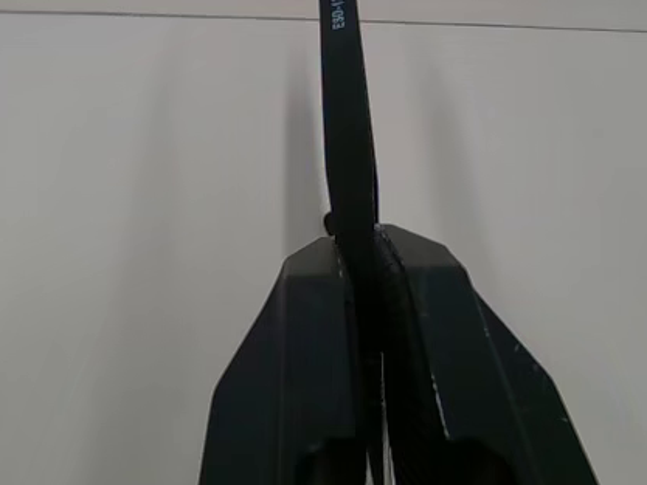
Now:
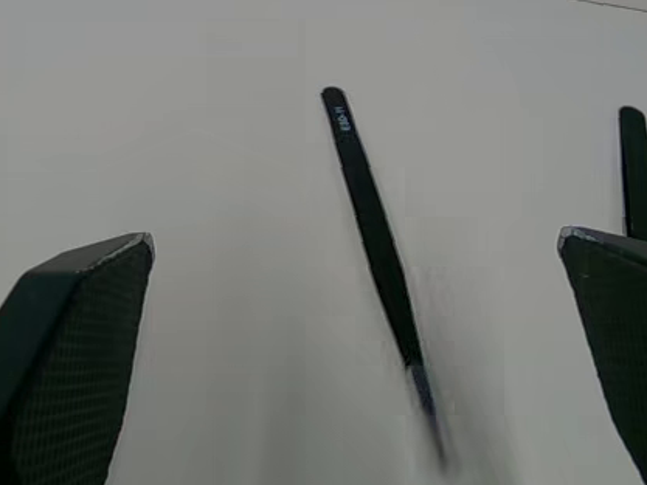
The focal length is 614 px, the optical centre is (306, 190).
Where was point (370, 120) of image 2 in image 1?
hidden
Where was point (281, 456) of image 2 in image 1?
out of view
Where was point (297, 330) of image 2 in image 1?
out of view
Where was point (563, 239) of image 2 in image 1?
on the gripper
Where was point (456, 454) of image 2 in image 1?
out of view
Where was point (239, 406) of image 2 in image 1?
out of view
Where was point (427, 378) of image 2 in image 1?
out of view
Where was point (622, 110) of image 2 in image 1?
out of view
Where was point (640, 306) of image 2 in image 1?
on the gripper
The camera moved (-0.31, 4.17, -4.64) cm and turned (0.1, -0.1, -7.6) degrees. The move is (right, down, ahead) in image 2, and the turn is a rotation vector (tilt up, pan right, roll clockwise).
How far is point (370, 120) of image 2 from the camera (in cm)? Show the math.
Match in image 1: hidden, so can't triangulate
Estimated depth ≈ 20.2 cm
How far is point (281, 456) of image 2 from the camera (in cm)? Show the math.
Match in image 1: out of view, so can't triangulate
Estimated depth ≈ 12.7 cm
